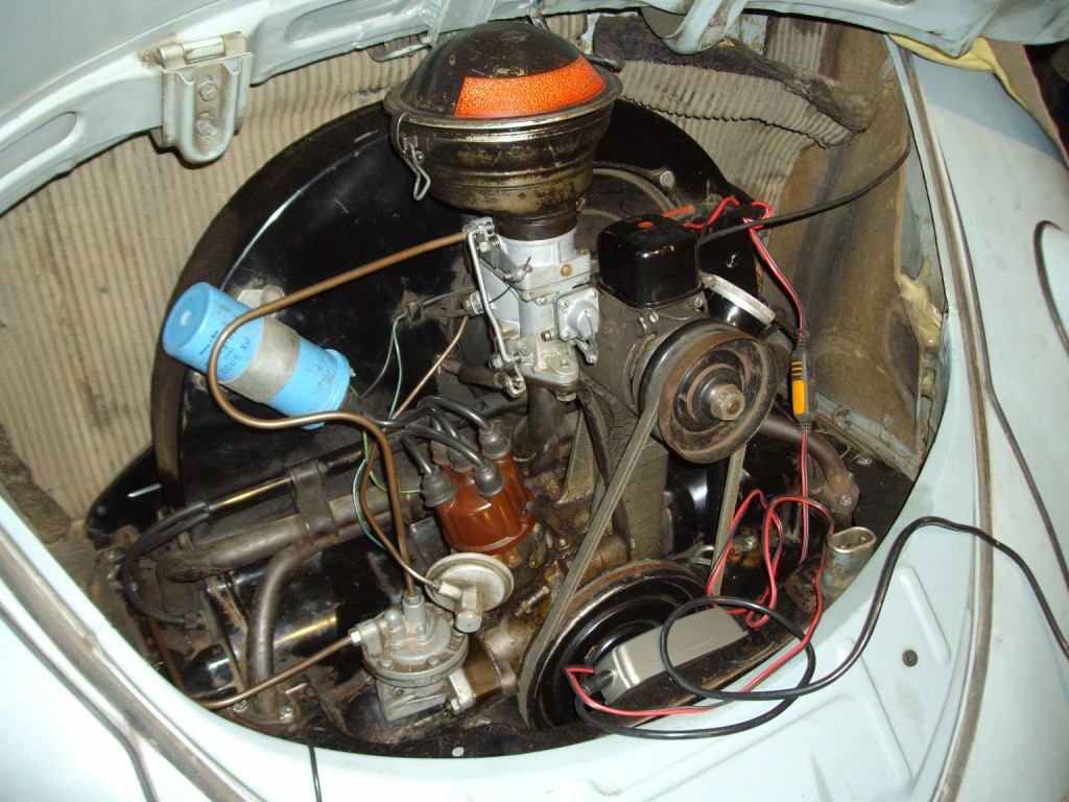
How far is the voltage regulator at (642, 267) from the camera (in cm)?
86.9
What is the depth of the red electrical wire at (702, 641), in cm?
92.4
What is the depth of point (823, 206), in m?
0.943
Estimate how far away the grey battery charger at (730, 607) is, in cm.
88.5
